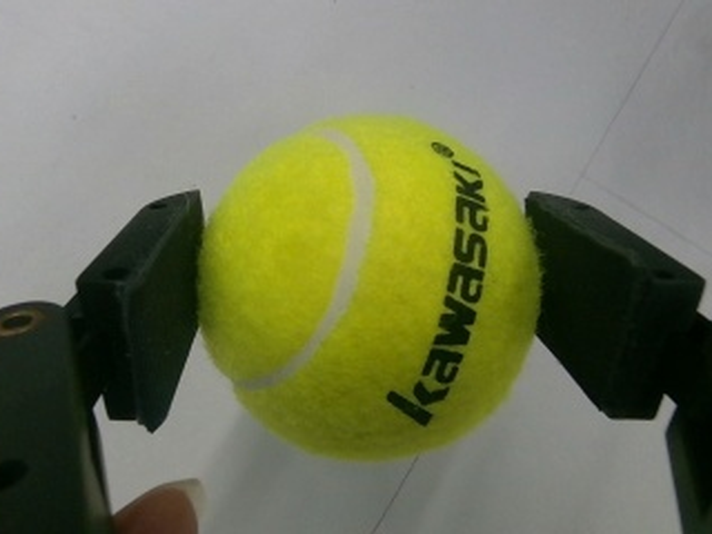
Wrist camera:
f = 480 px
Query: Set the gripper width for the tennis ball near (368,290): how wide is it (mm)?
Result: 68 mm
